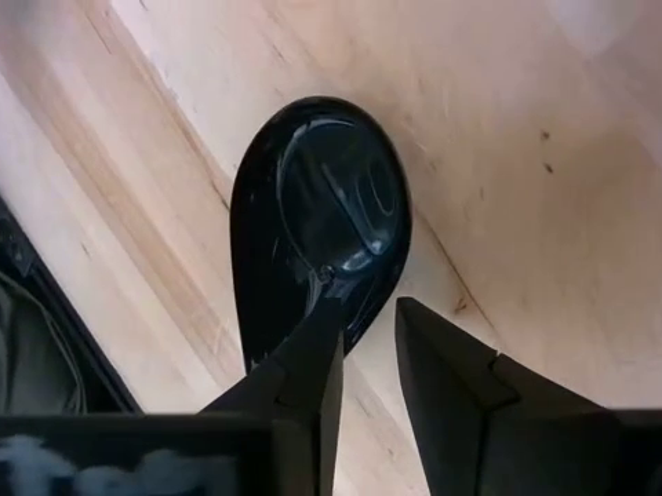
1. Can you tell how far the black teardrop plate at <320, 222> is from the camera?
114 millimeters
2. i need the depth for the surface at <160, 51>
134 millimeters
3. what depth is the surface at <589, 379> at
98 millimeters
